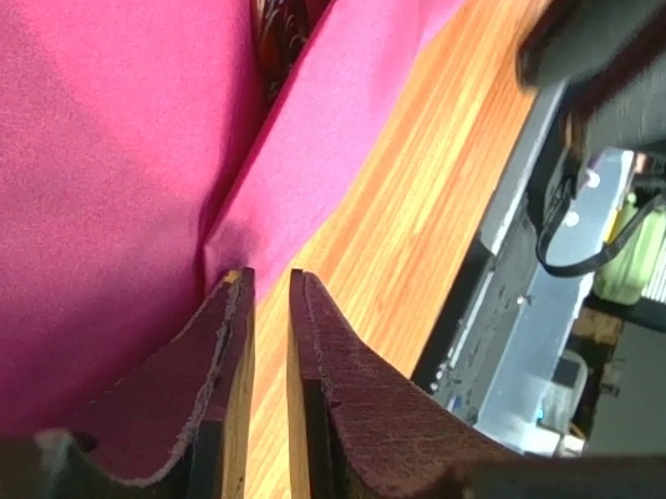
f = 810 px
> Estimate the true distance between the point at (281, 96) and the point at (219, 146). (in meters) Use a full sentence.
The point at (219, 146) lies at a distance from the point at (281, 96) of about 0.014 m.
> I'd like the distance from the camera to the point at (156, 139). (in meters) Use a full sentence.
The estimated depth of the point at (156, 139) from the camera is 0.114 m.
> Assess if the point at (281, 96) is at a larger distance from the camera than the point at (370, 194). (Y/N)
N
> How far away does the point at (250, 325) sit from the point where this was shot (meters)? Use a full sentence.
In camera coordinates, the point at (250, 325) has a depth of 0.125 m.
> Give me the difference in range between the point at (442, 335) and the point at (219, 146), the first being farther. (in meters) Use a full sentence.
In this image, the point at (442, 335) is behind the point at (219, 146) by roughly 0.231 m.
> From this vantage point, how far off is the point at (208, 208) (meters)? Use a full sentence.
The range from the camera to the point at (208, 208) is 0.133 m.
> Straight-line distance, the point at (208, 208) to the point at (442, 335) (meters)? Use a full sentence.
From the point at (208, 208) to the point at (442, 335) it is 0.242 m.
